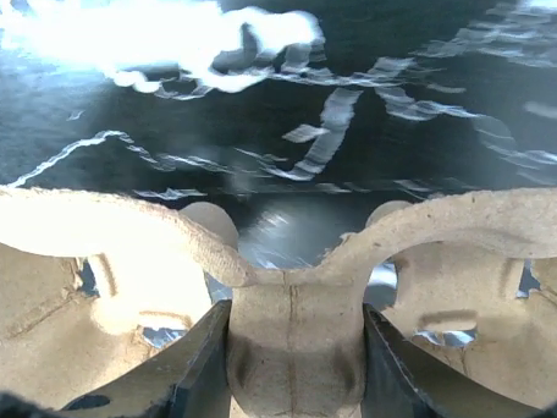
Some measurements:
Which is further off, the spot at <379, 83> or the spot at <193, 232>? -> The spot at <379, 83>.
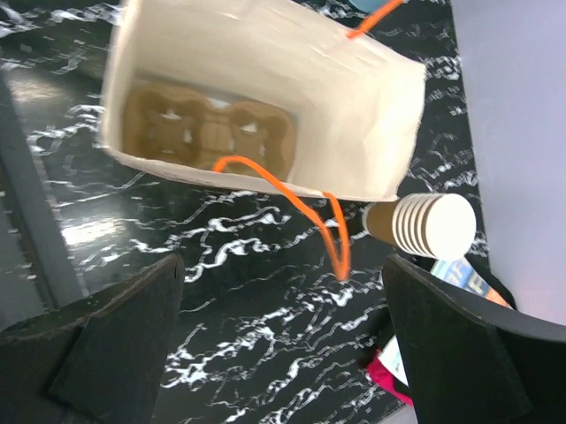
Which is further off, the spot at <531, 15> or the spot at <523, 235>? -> The spot at <523, 235>.
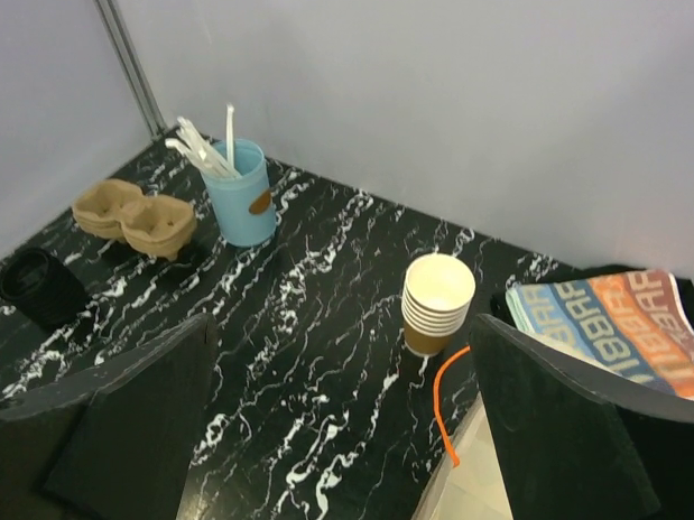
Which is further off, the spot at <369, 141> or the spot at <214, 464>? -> The spot at <369, 141>.
